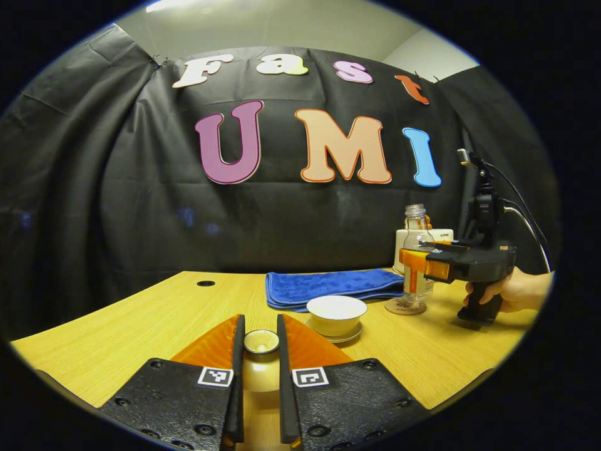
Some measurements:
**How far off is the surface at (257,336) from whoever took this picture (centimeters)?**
11.4 centimeters

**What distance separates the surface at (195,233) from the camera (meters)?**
0.597 meters

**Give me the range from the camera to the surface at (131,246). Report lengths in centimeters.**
47.7 centimeters

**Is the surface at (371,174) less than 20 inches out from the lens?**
Nope

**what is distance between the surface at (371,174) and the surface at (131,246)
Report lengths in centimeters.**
86.2 centimeters

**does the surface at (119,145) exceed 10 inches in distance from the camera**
Yep

